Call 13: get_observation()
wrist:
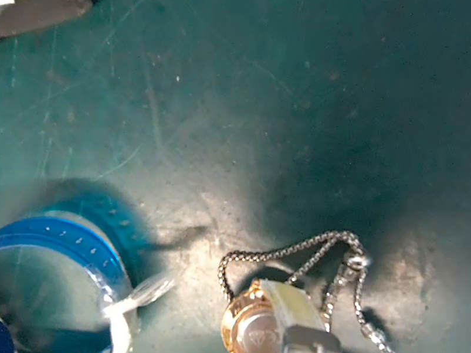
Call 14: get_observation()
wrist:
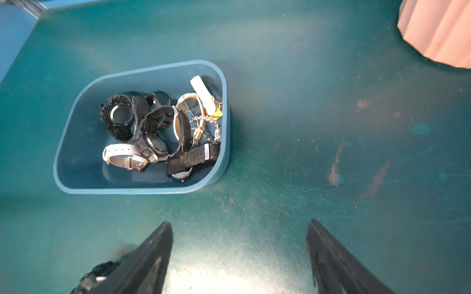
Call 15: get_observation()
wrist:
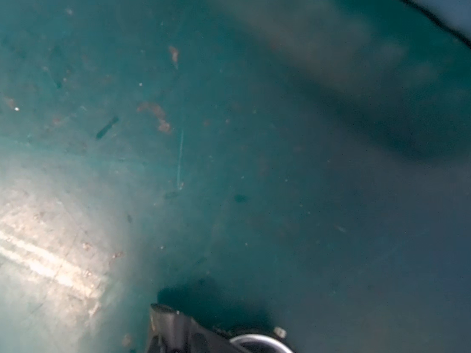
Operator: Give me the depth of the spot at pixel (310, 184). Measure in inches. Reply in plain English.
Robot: Measured from the camera, the spot at pixel (310, 184) is 4.8 inches away.
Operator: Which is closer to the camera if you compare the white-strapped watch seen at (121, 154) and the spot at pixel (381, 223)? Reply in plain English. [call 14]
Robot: Between the white-strapped watch seen at (121, 154) and the spot at pixel (381, 223), the one that comes first in depth is the spot at pixel (381, 223).
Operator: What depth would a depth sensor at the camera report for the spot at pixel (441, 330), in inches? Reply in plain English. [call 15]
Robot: Looking through the camera, the spot at pixel (441, 330) is about 5.2 inches away.
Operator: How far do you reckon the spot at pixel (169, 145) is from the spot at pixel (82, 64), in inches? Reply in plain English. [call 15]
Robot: The real-world distance between the spot at pixel (169, 145) and the spot at pixel (82, 64) is approximately 1.7 inches.
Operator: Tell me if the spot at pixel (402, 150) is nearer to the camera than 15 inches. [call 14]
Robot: Yes.
